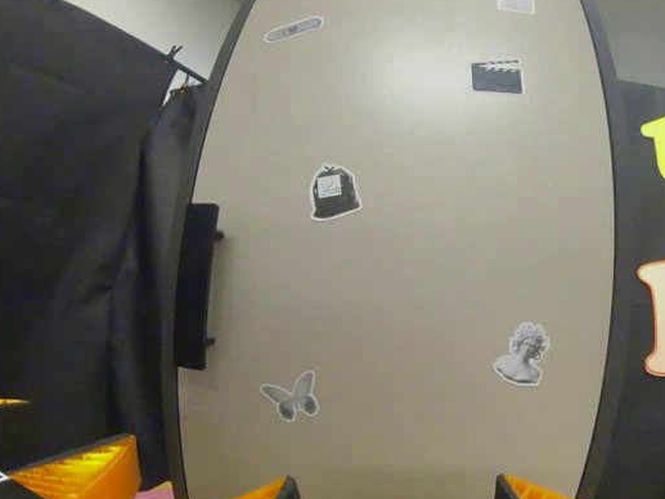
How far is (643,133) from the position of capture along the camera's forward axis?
88.2 cm

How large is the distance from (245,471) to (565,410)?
0.915 feet

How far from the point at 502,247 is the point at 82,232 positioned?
1.113 meters

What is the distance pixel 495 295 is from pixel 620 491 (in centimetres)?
95.3

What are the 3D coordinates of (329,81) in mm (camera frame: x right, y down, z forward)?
(-8, -176, 351)

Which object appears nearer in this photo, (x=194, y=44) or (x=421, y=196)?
(x=421, y=196)

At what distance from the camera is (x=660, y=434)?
63.2 centimetres

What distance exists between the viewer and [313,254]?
32.5 centimetres

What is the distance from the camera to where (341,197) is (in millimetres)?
327

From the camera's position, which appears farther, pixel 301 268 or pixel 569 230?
pixel 301 268

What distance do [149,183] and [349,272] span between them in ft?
3.463

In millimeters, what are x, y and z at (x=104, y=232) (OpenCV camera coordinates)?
(-673, -78, 1076)

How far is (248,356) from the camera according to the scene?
326 mm

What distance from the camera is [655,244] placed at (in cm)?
85.0

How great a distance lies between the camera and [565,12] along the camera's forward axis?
30.3cm

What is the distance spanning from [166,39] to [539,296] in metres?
1.653

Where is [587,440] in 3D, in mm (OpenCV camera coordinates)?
(193, 164, 237)

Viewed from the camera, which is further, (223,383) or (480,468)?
(223,383)

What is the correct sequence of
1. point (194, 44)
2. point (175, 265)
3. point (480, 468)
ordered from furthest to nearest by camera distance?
1. point (194, 44)
2. point (175, 265)
3. point (480, 468)

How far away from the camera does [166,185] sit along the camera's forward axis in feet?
3.762

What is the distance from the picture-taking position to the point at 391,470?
279 millimetres

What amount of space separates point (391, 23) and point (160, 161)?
3.306ft

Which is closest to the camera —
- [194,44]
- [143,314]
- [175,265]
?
[175,265]
